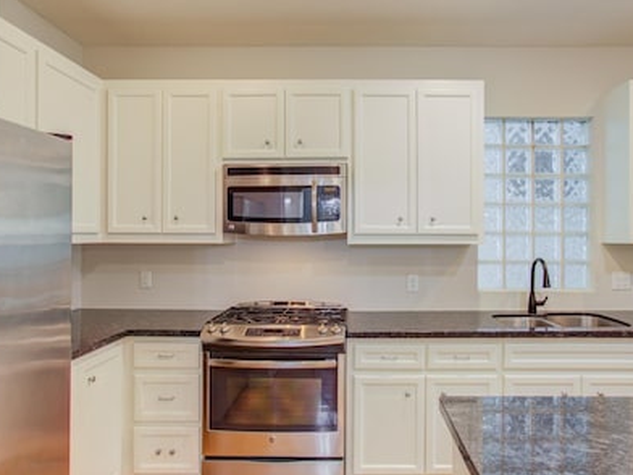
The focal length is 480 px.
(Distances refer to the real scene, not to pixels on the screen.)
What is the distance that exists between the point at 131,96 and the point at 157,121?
0.22 metres

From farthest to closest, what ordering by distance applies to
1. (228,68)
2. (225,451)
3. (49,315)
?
(228,68) → (225,451) → (49,315)

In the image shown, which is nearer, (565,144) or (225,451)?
(225,451)

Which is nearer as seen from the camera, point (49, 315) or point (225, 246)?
point (49, 315)

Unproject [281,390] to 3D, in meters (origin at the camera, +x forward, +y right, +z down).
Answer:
(2.46, -0.17, 0.77)

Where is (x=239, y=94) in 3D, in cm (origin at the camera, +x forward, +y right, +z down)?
(278, -44, -84)

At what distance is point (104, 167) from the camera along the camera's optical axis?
2.83 metres

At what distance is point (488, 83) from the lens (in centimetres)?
306

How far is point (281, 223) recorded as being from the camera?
2743 mm

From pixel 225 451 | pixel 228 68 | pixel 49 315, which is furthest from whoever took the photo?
pixel 228 68

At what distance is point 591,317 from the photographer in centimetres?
296

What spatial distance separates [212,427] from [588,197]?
2.75 metres

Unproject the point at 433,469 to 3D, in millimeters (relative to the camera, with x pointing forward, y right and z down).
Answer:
(2516, 618, 1209)

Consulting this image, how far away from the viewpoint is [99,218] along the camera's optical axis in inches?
110

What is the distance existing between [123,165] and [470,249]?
2.20m

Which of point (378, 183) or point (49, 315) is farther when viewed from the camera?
point (378, 183)

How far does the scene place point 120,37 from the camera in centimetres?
304

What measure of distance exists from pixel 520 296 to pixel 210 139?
7.19 feet

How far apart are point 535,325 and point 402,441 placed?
3.39 ft

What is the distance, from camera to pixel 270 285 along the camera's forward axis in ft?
10.3

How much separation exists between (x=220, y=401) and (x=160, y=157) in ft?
4.61

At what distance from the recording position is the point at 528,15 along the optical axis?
2.58 meters

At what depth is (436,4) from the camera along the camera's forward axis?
247 cm
